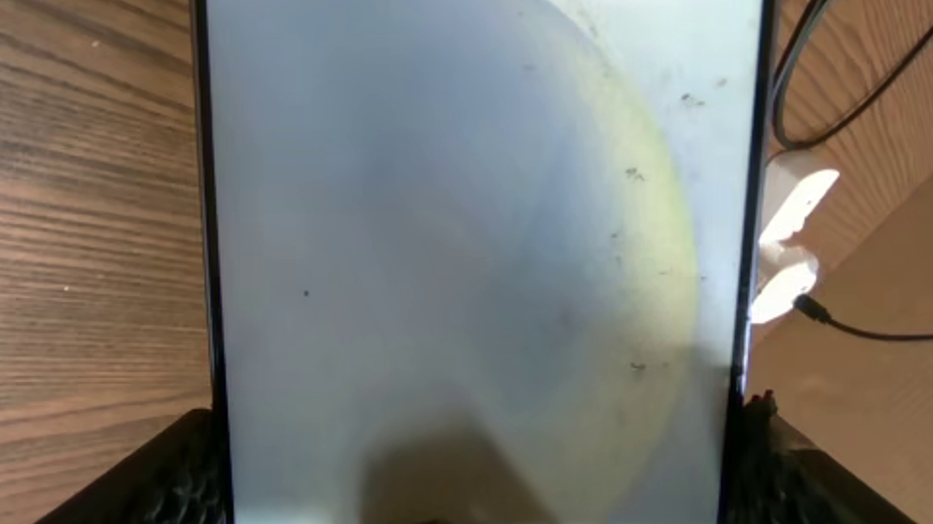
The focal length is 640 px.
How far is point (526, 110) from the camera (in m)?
0.079
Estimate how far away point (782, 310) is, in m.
0.436
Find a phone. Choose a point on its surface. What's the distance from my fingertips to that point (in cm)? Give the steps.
Where the fingertips would meet: pixel (447, 447), depth: about 9.5 cm
Phone: pixel (484, 36), depth: about 7.6 cm
Forward = object depth - fingertip depth = 7.6 - 9.5 = -1.9 cm
Right of the fingertips: about 0.5 cm
Down from the fingertips: about -5.6 cm
Total distance = sqrt(forward^2 + right^2 + down^2) = sqrt((-1.9)^2 + 0.5^2 + (-5.6)^2) = 5.9 cm
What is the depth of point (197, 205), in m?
0.188
